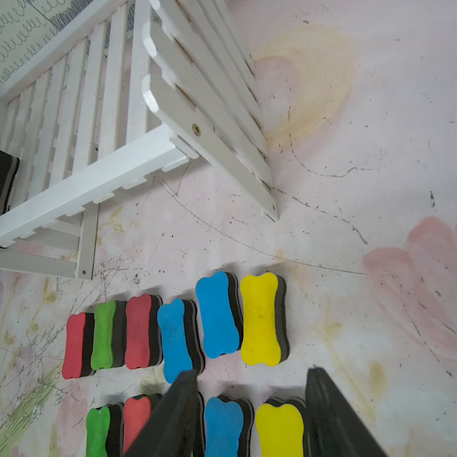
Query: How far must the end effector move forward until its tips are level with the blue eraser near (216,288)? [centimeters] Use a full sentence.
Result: In the gripper's forward direction, the gap from the tips to the blue eraser near (216,288) measures 14.5 centimeters.
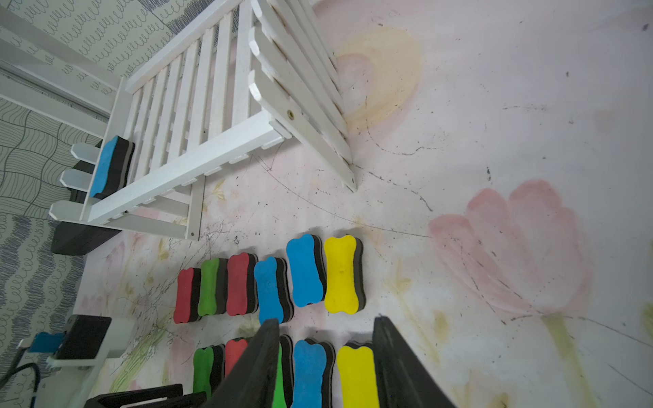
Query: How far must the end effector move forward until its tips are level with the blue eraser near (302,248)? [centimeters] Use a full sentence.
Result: In the gripper's forward direction, the gap from the tips to the blue eraser near (302,248) measures 15.0 centimeters.
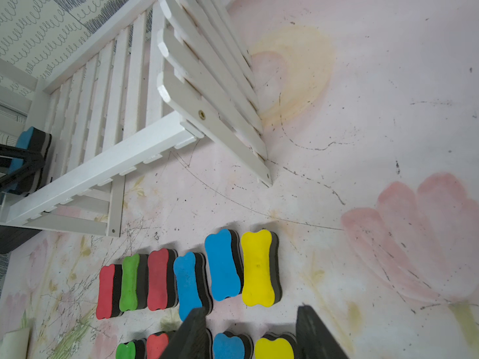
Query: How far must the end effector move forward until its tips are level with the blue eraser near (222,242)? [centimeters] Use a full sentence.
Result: In the gripper's forward direction, the gap from the tips to the blue eraser near (222,242) measures 14.6 centimeters.
